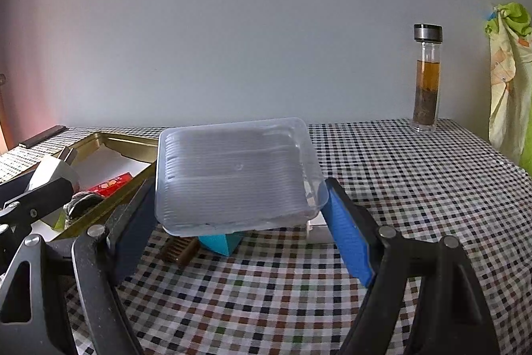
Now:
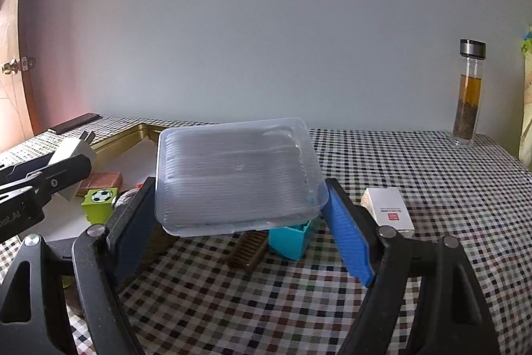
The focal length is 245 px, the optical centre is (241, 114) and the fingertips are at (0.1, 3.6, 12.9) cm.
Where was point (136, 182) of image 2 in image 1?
[92, 188]
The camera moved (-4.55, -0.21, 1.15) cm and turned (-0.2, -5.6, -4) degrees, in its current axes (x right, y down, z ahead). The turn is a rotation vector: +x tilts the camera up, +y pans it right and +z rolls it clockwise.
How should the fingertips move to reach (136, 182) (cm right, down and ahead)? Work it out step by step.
In image 1: (92, 188)
Lens distortion: too large to triangulate
Estimated depth ~ 28.2 cm
Right of the camera ~ -13.2 cm
Down from the camera ~ 8.6 cm
From the fingertips = (right, down, depth) - fingertips = (-13.2, 8.6, 28.2) - (0.1, 3.6, 12.9) = (-13.3, 5.0, 15.3) cm
If I closed now, would that point be between the fingertips? no
